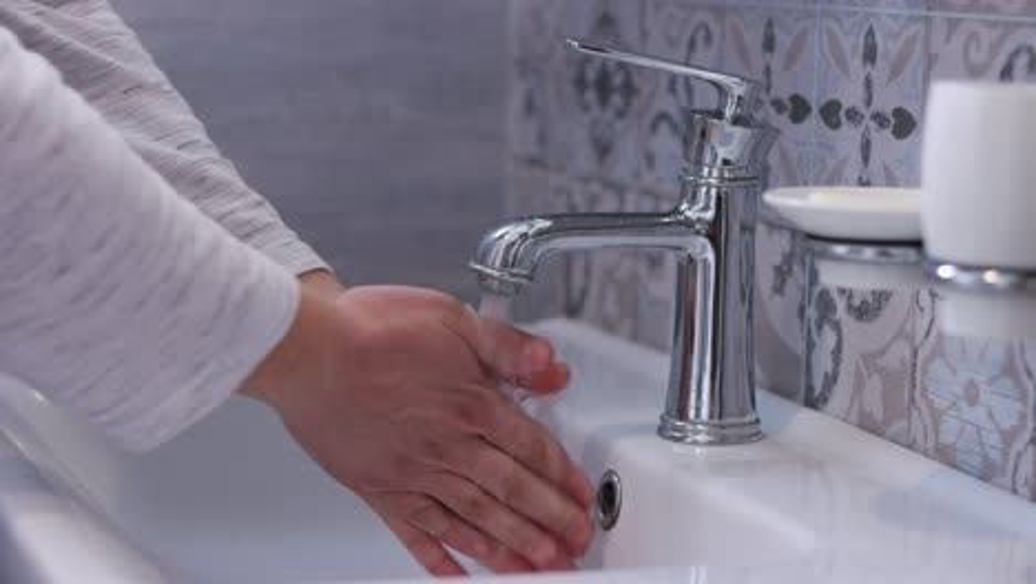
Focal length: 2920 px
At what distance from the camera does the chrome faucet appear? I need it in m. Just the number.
1.36

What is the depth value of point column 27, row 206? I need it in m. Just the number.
1.11

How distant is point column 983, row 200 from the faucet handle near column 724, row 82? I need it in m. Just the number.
0.29

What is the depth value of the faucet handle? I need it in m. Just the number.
1.32

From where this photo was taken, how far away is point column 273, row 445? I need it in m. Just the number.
1.54

